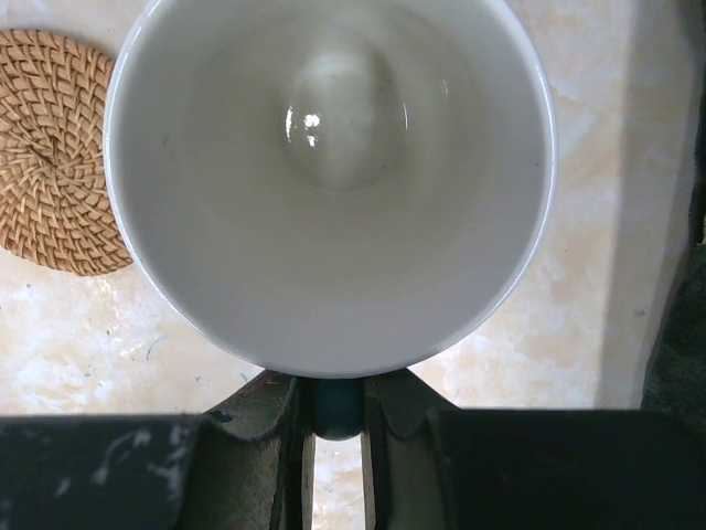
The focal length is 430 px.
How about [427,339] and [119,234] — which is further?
[119,234]

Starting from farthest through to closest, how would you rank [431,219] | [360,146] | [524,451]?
[360,146], [431,219], [524,451]

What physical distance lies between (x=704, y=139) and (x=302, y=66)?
177 mm

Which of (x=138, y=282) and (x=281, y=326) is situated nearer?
(x=281, y=326)

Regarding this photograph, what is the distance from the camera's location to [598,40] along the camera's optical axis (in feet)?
0.567

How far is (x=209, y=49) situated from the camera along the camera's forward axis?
0.090 meters

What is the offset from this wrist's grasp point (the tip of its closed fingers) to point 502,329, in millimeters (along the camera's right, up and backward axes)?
(79, -11, -70)

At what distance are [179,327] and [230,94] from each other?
0.451 feet

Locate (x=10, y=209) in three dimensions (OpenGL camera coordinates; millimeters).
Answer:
(-146, 25, -183)

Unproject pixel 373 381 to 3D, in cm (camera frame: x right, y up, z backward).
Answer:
(0.4, -2.4, -9.1)

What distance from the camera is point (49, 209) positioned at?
184 mm

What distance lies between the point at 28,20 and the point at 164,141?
0.129m

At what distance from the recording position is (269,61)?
0.116m

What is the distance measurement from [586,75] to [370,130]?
0.100 m

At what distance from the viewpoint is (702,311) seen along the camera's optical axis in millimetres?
178

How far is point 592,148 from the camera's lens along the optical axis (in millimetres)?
188

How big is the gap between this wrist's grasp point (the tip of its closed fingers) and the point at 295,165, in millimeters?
58

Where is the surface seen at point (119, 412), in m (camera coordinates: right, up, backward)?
(-0.124, -0.076, -0.228)

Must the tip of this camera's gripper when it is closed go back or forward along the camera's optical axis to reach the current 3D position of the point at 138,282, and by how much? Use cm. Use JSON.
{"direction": "forward", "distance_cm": 5.3}

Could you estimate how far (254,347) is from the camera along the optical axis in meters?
0.089

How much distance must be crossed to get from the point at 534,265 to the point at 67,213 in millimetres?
212

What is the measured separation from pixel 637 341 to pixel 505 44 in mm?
206

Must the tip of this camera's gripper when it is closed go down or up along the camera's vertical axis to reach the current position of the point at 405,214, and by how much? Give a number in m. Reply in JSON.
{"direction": "up", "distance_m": 0.035}

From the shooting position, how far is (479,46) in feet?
0.278

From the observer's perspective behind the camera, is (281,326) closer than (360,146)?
Yes

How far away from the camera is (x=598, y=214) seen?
0.653 feet

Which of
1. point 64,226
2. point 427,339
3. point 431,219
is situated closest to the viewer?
point 427,339
